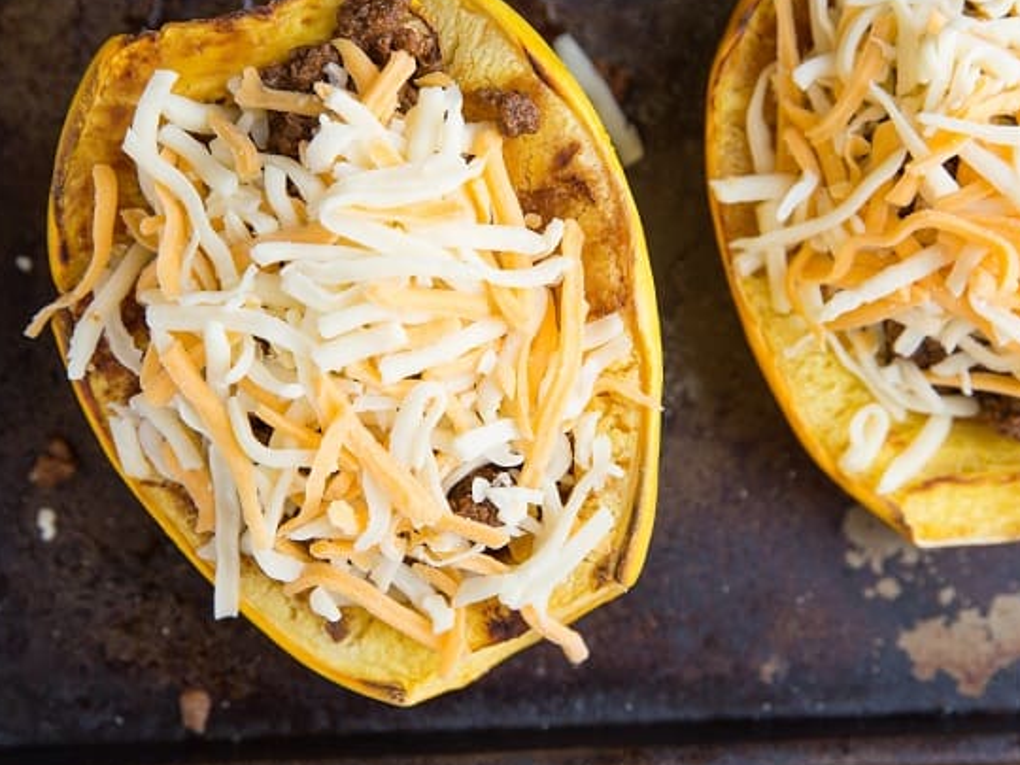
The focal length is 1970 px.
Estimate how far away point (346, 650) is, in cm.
50.7
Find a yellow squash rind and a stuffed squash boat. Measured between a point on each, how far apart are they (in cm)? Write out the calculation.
Yellow squash rind: pixel (605, 257), depth ≈ 50.2 cm
Stuffed squash boat: pixel (365, 320), depth ≈ 46.6 cm
Difference across the image ≈ 6.1 cm
Depth difference = 50.2 − 46.6 = 3.6 cm
Straight-line distance = √(difference across the image² + depth difference²) = √(6.1² + 3.6²) = 7.1 cm
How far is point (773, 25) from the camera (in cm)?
53.8
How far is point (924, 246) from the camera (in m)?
0.515
